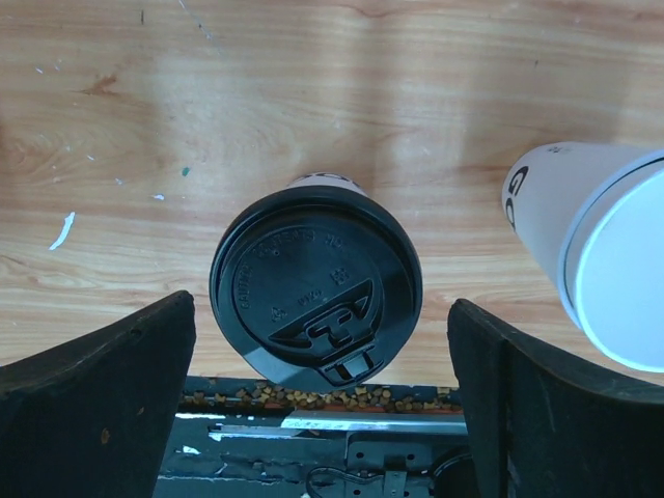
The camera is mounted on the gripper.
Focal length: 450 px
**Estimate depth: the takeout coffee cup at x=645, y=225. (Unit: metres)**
Roughly 0.158 m.

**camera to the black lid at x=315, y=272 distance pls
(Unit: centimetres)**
The black lid at x=315, y=272 sits about 16.9 cm away.

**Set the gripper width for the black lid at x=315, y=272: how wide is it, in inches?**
It's about 3.2 in across.

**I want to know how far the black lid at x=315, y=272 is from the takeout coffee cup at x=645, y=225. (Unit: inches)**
Roughly 4.7 in.

